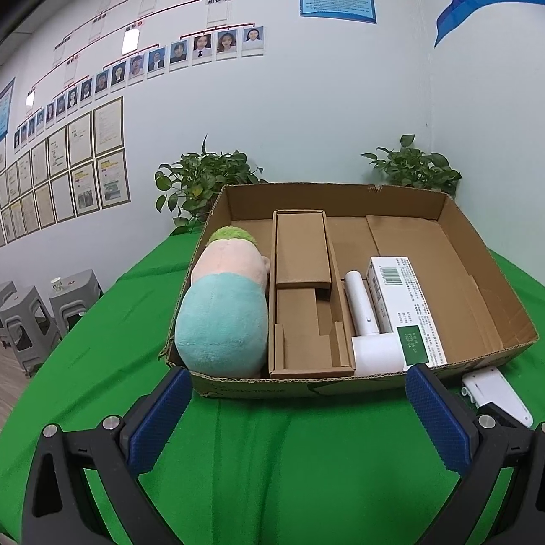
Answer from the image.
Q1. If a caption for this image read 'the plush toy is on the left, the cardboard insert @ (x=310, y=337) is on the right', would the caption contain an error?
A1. no

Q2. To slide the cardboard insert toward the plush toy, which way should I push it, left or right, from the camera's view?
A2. left

